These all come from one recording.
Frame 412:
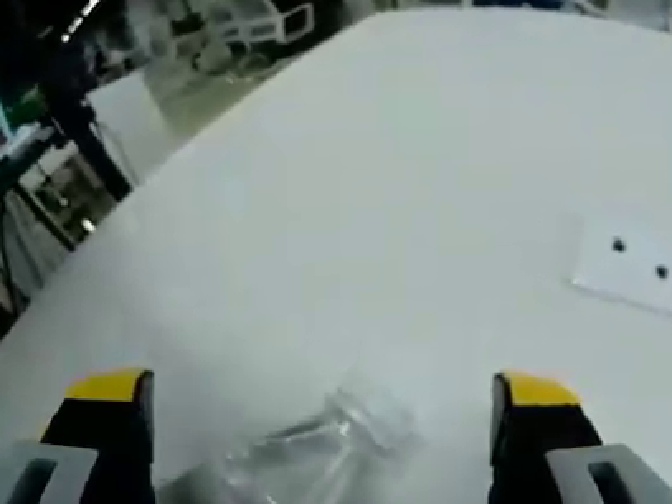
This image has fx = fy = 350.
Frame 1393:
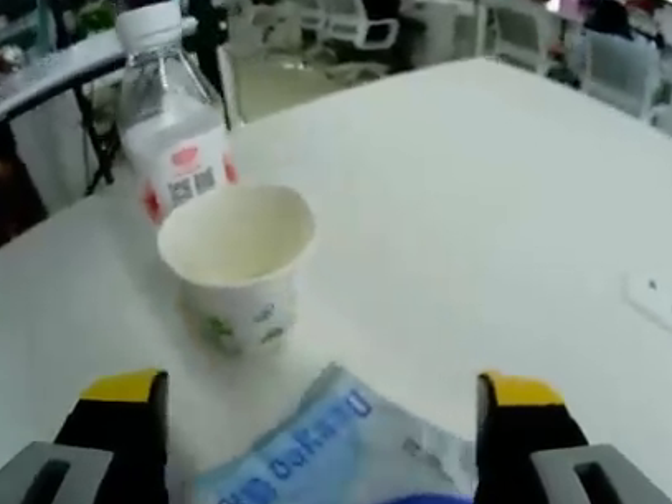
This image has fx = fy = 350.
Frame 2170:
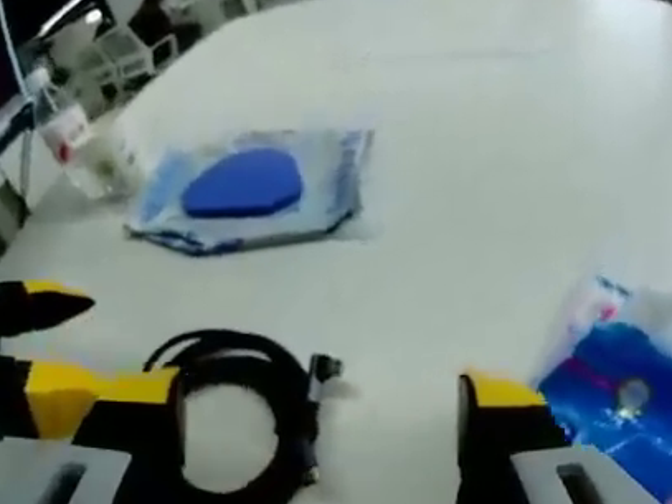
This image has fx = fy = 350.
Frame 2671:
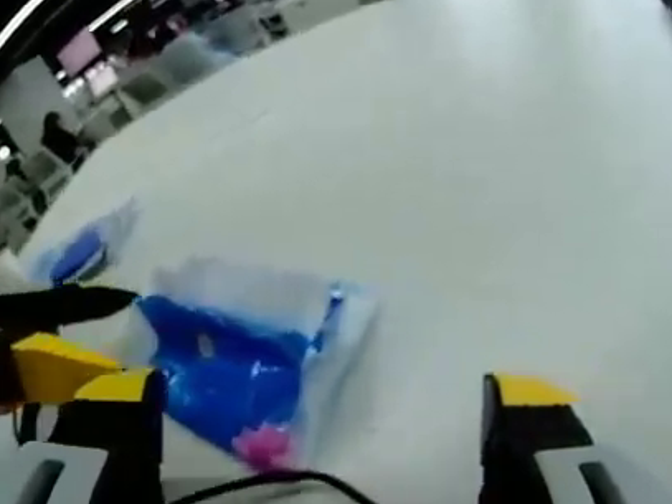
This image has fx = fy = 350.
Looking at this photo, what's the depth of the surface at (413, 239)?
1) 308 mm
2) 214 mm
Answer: 2)
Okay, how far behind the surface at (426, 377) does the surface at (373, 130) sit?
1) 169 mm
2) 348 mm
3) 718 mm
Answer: 1)
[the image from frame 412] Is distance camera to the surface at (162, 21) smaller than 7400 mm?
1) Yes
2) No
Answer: 1)
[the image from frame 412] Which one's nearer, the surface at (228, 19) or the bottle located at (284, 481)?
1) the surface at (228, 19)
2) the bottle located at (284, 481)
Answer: 2)
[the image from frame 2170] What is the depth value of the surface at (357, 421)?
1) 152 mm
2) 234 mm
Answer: 1)
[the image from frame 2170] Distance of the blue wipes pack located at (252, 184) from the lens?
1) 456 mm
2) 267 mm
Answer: 2)
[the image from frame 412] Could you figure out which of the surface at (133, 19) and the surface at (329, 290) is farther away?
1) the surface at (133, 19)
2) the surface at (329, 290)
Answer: 1)
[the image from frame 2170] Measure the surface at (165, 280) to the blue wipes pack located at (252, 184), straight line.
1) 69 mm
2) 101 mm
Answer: 2)
